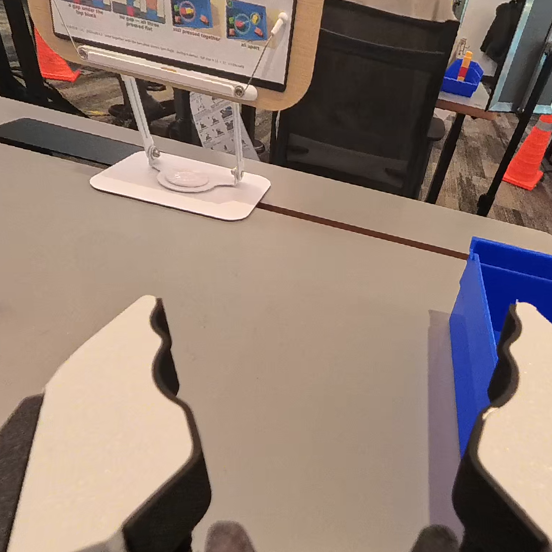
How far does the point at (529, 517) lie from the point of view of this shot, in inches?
Looks like 2.1 in.

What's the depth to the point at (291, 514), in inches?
Somewhere near 10.1 in.

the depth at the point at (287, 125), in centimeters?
About 136.4 cm.

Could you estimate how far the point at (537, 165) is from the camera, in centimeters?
297.7 cm or so.

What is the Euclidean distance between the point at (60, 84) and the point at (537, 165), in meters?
Close to 3.833 m.

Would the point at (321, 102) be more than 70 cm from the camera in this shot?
Yes.

